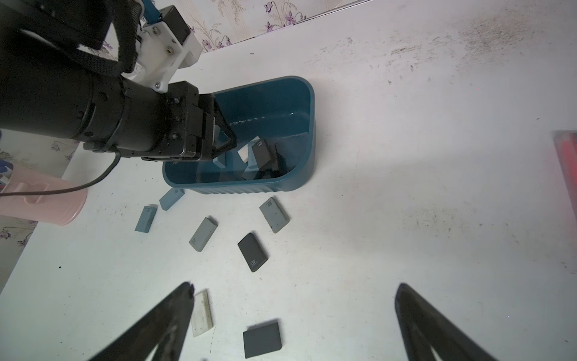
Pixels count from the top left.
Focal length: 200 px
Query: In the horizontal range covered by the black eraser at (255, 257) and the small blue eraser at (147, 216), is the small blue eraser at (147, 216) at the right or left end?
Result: Left
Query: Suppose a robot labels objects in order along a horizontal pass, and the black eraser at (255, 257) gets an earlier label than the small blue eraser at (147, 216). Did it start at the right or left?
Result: Right
